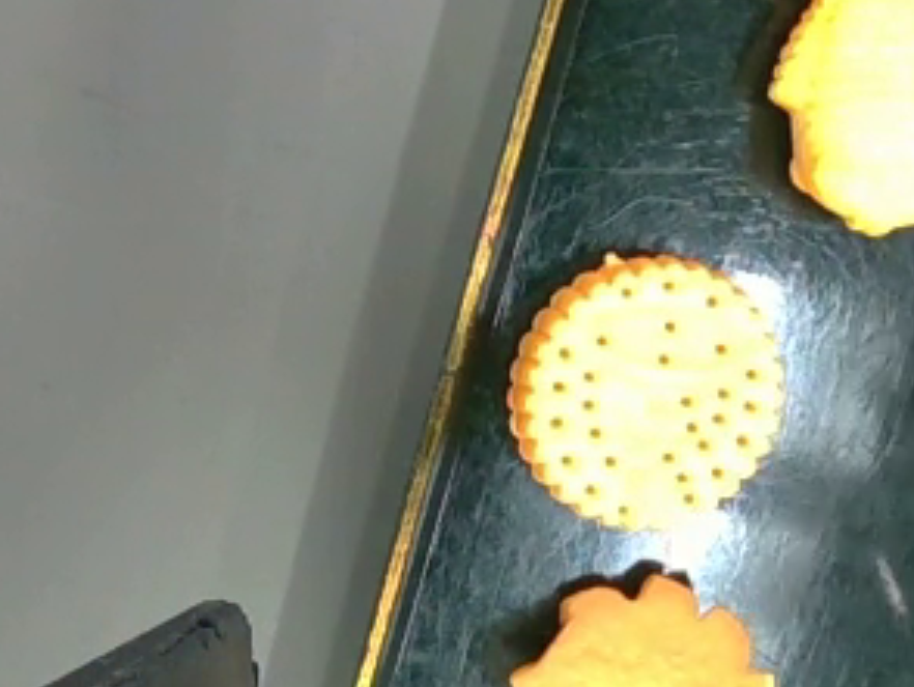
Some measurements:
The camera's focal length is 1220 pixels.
- Where should a robot be, right or left of the cookies, to pull it away from the side edge of the picture it's nearest?
- left
- Suppose the cookies gets bumped leftward in the photo. Does that move it toward the centre?
- yes
